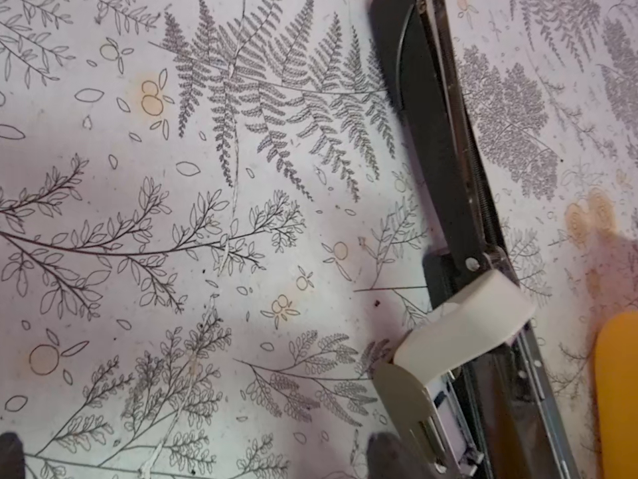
Query: how far away is pixel [327, 226] from the camera in this shot
(in inches) Answer in JSON.
Result: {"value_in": 8.5}
Query: Camera-to-pixel [297, 292] range, in inches? Answer in JSON.
Result: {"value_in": 7.8}
Query: From the camera, how far is pixel [89, 245], in inches? Answer in JSON.
Result: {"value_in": 5.5}
Query: I need to know which of pixel [14, 363] and pixel [334, 113] is farther from the camera. Answer in JSON.
Result: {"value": "pixel [334, 113]"}
Query: Need the farther of pixel [34, 99] and pixel [370, 249] from the camera. Answer in JSON.
Result: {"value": "pixel [370, 249]"}
